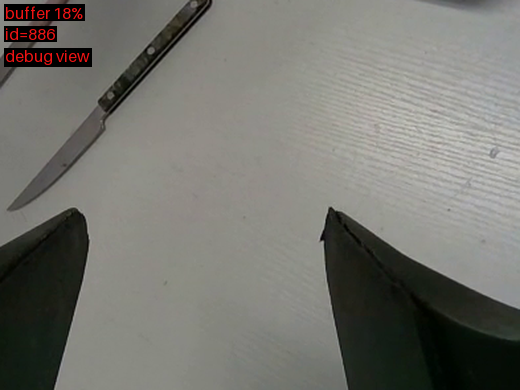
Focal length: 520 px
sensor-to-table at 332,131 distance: 323 millimeters
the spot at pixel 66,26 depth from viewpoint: 415 millimeters
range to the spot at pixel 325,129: 325 millimeters
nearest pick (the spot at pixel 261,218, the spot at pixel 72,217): the spot at pixel 72,217
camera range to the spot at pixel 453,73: 302 millimeters
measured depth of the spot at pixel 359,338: 116 millimeters
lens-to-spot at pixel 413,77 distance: 309 millimeters
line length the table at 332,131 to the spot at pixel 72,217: 217 millimeters
